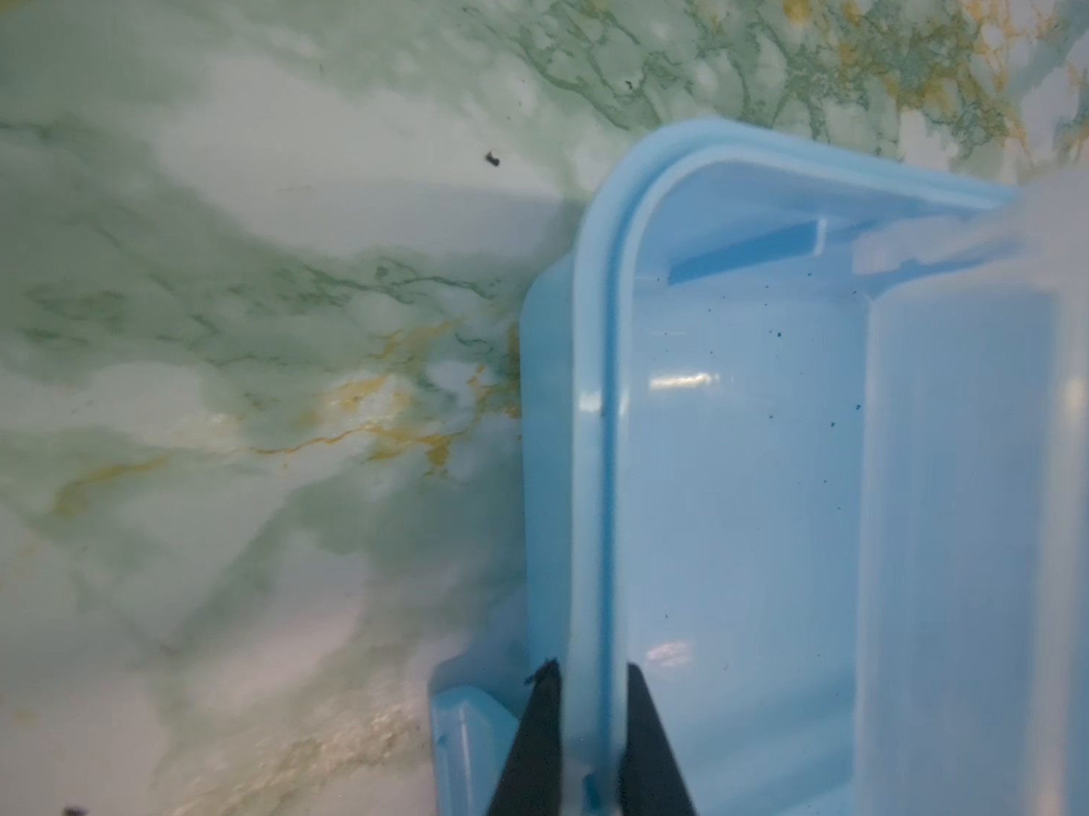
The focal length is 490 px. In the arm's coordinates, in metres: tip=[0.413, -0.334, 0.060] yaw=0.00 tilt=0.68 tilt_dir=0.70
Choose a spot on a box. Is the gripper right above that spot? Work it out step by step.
Box: pixel (589, 380)
Where the gripper would land: (495, 602)
Offset right in the image ≈ -0.010 m (measured in the arm's xy plane; from this camera angle, the point appears right of the landing spot)
Offset up in the image ≈ 0.055 m
Image right, in the arm's axes = (cos(yaw), sin(yaw)) = (cos(0.00), sin(0.00)) = (1.000, 0.000)
Image up, in the arm's axes = (-sin(yaw), cos(yaw)) = (0.000, 1.000)
Move = offset right * image right + offset up * image up = -0.010 * (1.000, 0.000) + 0.055 * (0.000, 1.000) = (-0.010, 0.055) m
New position = tip + move = (0.413, -0.334) + (-0.010, 0.055) = (0.403, -0.279) m
Length of the move = sqrt((-0.010)^2 + 0.055^2) = 0.056 m
Lined up (within 0.02 m)? 0.056 >= 0.02, so no
